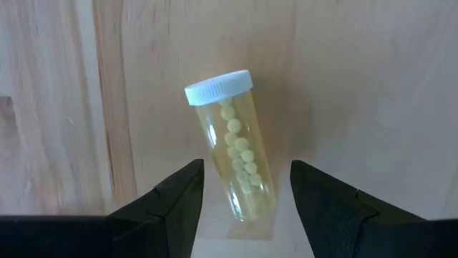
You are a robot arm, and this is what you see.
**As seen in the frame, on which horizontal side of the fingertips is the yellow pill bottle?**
Left.

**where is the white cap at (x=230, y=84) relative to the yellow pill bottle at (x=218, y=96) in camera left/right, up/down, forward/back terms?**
5 millimeters right; 5 millimeters up; 0 millimeters back.

